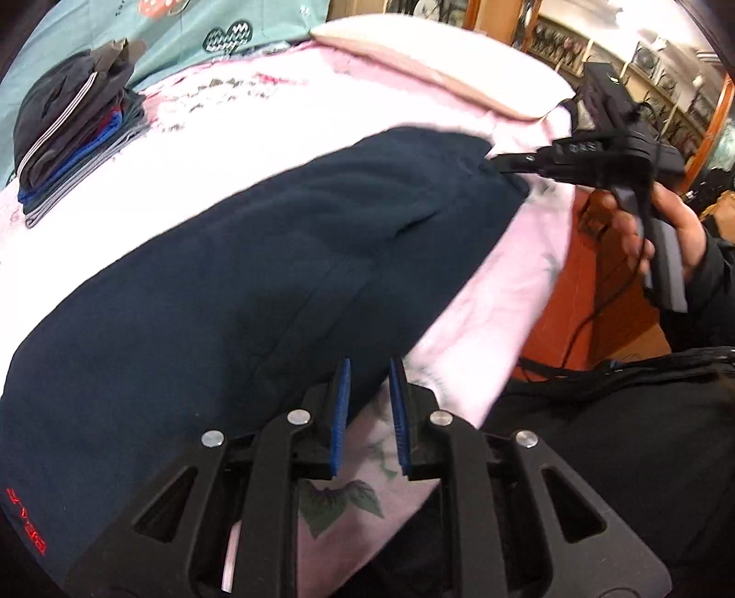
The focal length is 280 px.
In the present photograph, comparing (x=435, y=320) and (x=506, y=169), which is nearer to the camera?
(x=435, y=320)

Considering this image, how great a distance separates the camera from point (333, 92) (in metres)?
0.415

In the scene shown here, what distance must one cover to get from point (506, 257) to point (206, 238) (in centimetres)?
20.7

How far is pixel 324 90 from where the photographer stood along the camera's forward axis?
1.365 feet

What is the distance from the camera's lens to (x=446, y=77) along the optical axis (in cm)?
45.8

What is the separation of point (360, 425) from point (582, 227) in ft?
7.513

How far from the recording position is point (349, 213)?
0.610 feet

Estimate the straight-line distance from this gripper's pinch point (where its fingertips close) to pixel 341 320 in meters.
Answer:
0.028

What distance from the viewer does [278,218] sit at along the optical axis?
17.6cm

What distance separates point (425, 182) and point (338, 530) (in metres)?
0.240

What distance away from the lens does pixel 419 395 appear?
0.093 meters

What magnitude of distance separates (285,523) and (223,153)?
32.4cm

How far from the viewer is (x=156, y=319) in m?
0.123

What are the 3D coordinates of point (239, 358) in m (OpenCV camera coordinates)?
(-0.063, 0.033, 0.127)

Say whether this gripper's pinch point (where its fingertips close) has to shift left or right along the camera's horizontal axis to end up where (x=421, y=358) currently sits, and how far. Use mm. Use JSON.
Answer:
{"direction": "right", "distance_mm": 28}

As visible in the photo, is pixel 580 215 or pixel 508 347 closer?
pixel 508 347

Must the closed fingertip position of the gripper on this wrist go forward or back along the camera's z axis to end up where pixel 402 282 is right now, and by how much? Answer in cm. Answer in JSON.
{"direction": "forward", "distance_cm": 3.4}

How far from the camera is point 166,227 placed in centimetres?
19.0

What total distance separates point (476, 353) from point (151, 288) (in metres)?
0.190

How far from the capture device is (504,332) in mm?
152

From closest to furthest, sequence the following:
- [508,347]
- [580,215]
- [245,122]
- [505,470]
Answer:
[505,470] < [508,347] < [245,122] < [580,215]

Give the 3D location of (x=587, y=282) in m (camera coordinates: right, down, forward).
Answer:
(1.366, -0.059, 1.352)

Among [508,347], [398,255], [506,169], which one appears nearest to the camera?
[508,347]

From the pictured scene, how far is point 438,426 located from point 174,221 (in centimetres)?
24.1

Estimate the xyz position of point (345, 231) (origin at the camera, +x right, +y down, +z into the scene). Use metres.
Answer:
(-0.014, -0.039, 0.178)

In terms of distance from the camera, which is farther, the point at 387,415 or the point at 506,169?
the point at 506,169

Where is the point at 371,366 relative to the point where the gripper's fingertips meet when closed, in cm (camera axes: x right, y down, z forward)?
(0.3, 0.1, 0.3)
